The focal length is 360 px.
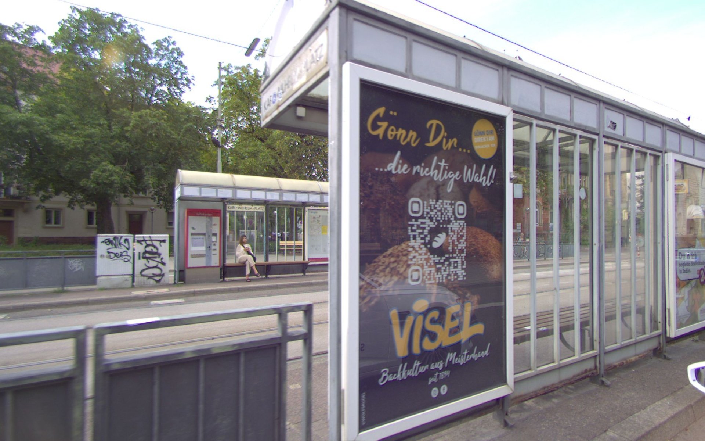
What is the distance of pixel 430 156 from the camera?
7.11ft

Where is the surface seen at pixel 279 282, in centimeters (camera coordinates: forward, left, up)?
(952, 200, -151)

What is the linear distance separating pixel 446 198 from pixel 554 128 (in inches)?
51.9

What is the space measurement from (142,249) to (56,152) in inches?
546

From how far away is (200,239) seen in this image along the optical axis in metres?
10.1

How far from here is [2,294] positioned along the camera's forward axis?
7558 mm

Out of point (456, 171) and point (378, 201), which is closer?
point (378, 201)

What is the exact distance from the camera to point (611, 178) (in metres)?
3.29

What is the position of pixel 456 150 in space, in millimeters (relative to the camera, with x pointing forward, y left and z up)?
(2274, -639, 438)

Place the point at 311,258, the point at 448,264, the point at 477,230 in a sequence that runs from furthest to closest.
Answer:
the point at 311,258 → the point at 477,230 → the point at 448,264

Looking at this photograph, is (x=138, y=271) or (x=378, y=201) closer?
(x=378, y=201)

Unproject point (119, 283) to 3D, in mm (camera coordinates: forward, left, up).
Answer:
(8783, 5735, -1414)

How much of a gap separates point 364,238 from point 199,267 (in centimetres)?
931

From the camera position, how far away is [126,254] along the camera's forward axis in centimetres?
922

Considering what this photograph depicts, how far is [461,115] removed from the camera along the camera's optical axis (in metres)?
2.25

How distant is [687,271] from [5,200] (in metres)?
41.2

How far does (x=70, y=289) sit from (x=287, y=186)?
5.60 m

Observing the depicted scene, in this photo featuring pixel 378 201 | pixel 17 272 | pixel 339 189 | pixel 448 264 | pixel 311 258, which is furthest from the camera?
pixel 311 258

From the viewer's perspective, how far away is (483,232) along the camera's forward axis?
2.40 m

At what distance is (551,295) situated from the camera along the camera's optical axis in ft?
26.3

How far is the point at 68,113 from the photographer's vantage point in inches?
684

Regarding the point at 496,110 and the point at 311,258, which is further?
the point at 311,258

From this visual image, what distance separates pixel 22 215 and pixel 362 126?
131ft
